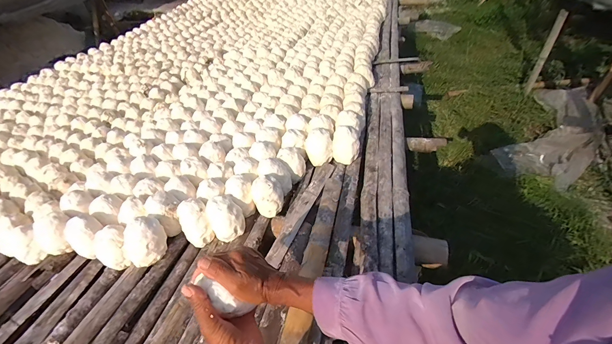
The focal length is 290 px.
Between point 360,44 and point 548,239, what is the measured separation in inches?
45.61

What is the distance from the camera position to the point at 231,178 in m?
0.750

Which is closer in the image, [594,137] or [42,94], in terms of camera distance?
[42,94]

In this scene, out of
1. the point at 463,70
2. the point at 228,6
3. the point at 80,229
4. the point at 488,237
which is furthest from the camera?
the point at 463,70

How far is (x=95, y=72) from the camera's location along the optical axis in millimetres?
1375

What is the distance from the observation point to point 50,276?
0.663 m

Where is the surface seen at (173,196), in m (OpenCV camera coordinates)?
(-0.341, 0.063, 0.735)

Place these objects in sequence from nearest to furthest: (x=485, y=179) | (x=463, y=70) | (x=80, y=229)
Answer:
(x=80, y=229)
(x=485, y=179)
(x=463, y=70)

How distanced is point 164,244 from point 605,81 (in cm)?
229.4

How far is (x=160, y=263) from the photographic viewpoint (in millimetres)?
668

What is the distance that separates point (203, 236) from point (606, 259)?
1.486 m

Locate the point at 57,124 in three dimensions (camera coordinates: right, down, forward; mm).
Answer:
(-916, -176, 1053)

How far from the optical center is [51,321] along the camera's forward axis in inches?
23.29

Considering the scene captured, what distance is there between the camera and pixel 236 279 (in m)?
0.391

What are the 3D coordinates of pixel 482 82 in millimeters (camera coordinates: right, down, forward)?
(1258, -640, 2035)

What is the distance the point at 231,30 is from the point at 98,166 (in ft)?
4.264

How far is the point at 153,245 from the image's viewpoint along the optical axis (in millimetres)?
647

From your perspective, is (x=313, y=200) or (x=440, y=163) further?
(x=440, y=163)

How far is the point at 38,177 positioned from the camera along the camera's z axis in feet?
2.748

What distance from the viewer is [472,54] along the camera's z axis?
2.424m

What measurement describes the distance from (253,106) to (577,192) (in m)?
1.535

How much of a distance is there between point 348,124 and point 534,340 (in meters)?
0.713

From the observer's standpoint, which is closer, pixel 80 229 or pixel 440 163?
pixel 80 229
